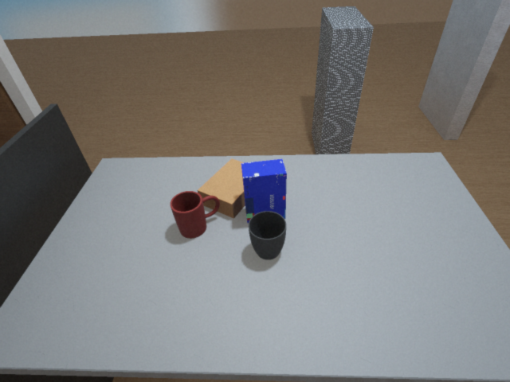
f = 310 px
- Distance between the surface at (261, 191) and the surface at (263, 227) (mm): 81
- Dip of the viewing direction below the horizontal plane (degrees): 42
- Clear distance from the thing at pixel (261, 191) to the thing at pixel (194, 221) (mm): 61
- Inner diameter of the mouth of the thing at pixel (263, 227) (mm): 75
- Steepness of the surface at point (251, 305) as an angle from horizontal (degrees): 0
